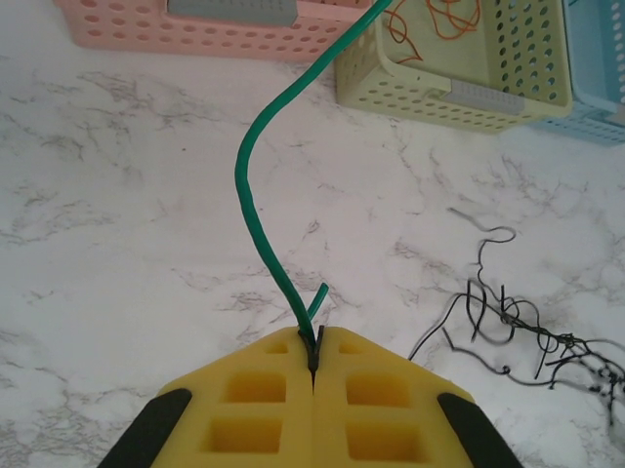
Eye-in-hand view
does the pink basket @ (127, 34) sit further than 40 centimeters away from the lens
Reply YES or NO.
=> NO
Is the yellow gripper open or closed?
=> Closed
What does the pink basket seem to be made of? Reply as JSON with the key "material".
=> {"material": "plastic"}
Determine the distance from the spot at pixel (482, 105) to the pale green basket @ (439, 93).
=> They're about 4.4 centimeters apart.
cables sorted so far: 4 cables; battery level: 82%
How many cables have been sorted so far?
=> 4 cables have been sorted so far.
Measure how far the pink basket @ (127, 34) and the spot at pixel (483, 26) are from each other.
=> Best guess: 37.8 centimeters.
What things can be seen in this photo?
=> There are pink, pale green and blue baskets, a green cable, orange wires, a tangle of black wires and a yellow gripper on a marble-patterned surface.
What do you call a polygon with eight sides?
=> A polygon with eight sides is called an octagon.
